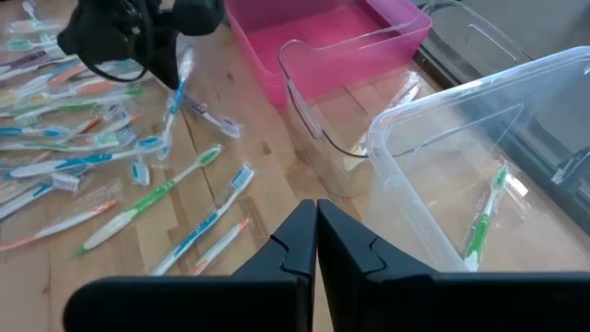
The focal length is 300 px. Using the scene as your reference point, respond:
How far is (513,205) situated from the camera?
34.4cm

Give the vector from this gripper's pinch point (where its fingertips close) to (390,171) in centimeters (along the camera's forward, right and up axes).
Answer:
(9.3, 5.5, 1.4)

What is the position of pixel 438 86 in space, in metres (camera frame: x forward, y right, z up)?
(0.438, 0.214, 0.115)

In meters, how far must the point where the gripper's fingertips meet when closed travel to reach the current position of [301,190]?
0.245

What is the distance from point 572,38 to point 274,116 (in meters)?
0.331

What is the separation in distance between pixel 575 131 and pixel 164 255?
0.452 metres

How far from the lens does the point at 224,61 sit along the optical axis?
0.467 meters

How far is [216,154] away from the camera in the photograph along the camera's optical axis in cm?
37.4

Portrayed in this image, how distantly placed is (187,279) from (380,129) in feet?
0.648

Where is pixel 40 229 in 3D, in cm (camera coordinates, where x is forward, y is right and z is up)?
(32.2, -27.4, -7.0)

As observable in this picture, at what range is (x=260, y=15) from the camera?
0.484 meters

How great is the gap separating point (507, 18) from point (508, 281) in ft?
1.331

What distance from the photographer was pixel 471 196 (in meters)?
0.349

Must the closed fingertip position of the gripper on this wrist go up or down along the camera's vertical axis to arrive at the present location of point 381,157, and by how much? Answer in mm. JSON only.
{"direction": "up", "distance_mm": 24}

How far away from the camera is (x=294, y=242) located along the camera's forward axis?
0.072 meters

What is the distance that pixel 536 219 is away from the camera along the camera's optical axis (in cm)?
33.6

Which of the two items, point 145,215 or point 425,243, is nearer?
point 425,243

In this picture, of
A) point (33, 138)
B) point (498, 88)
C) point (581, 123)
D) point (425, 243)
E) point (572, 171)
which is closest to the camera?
point (425, 243)

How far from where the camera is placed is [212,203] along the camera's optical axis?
1.126ft

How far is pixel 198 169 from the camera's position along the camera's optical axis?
36.6 centimetres

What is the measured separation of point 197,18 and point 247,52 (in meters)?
0.132

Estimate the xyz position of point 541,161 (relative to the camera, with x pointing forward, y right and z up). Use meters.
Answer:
(0.352, 0.296, 0.003)

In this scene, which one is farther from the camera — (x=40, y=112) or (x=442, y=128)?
(x=40, y=112)

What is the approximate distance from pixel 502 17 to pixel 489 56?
45 millimetres

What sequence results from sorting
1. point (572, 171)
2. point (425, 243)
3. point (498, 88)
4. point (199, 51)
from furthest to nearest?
point (199, 51) → point (572, 171) → point (498, 88) → point (425, 243)

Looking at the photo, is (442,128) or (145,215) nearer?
(442,128)

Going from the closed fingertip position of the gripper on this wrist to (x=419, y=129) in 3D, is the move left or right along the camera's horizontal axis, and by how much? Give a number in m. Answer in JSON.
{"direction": "right", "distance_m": 0.093}
